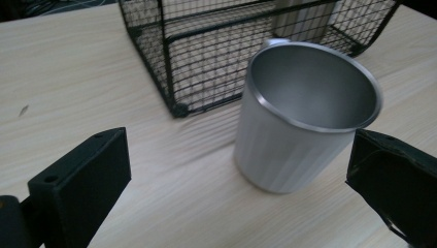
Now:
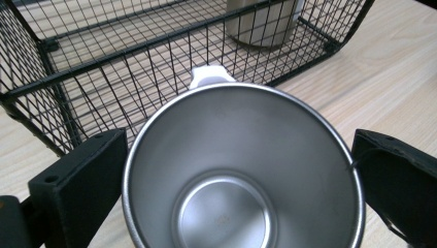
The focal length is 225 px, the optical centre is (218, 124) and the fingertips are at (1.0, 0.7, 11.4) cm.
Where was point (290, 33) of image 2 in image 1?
[322, 34]
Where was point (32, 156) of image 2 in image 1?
[135, 102]
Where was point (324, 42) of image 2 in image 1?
[351, 45]
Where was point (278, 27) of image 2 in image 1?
[313, 24]
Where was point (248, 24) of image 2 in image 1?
[292, 19]
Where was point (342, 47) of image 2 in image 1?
[366, 49]
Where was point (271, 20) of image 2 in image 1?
[309, 18]
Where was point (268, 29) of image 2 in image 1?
[305, 25]
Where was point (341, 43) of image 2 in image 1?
[365, 46]
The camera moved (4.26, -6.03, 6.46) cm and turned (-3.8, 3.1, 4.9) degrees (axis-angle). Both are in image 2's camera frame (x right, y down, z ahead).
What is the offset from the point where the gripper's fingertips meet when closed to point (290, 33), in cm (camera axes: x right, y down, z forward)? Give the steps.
Match in image 1: (322, 34)
Lens distortion: small
Without the rotation = (322, 34) rotated by (3.8, -3.1, -4.9) degrees = (302, 10)
Shift in y = 10 - 33 = -23 px
Pixels from centre = 10 - 124 = -114 px
Depth = (focal length × move down - pixels from centre × move ahead) / shift = (225 × (-6.03) - (-114) × 6.46) / (-23) = (-1356.75 - (-736.44)) / (-23) = -620.31 / (-23) = 27.0 cm
Right of the camera = (x - centre x) × depth / focal length = (290 - 218) × 27.0 / 225 = 8.6 cm
Down from the camera = (y - centre y) × depth / focal length = (33 - 124) × 27.0 / 225 = -10.9 cm
From the fingertips = (right, down, depth) - fingertips = (8.6, -10.9, 27.0) - (1.0, 0.7, 11.4) = (7.6, -11.6, 15.6) cm
If I closed now, would that point be between the fingertips? no
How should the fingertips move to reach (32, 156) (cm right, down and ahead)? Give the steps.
Match in image 1: (135, 102)
Lens distortion: small
Without the rotation = (135, 102) rotated by (3.8, -3.1, -4.9) degrees = (118, 94)
Shift in x = 118 - 32 = 86 px
Pixels from centre = 118 - 218 = -100 px
Depth = (focal length × move right - pixels from centre × move ahead) / shift = (225 × 4.26 - (-100) × 6.46) / 86 = (958.5 - (-646)) / 86 = 1604.5 / 86 = 18.7 cm
Right of the camera ≈ -15.7 cm
Down from the camera ≈ 2.7 cm
From the fingertips = (right, down, depth) - fingertips = (-15.7, 2.7, 18.7) - (1.0, 0.7, 11.4) = (-16.7, 2.0, 7.3) cm
If I closed now, would that point be between the fingertips? no
